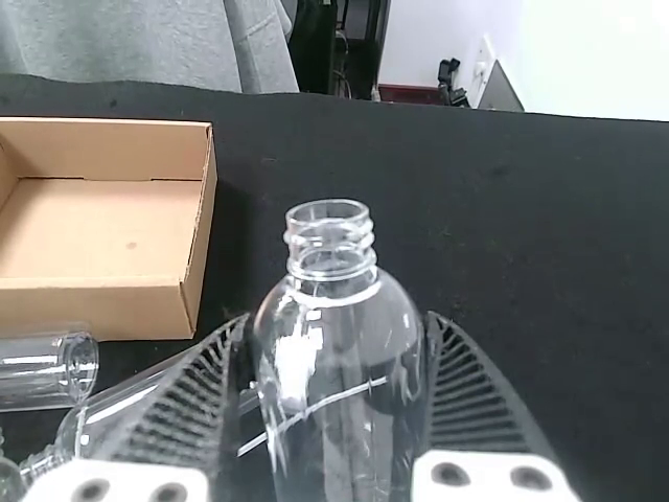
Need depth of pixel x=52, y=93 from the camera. 17.4in
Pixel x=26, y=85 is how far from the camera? 17.8in
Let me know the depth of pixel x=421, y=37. 61.1in
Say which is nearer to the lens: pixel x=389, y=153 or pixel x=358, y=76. pixel x=389, y=153
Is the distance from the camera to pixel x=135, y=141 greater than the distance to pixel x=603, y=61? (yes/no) no
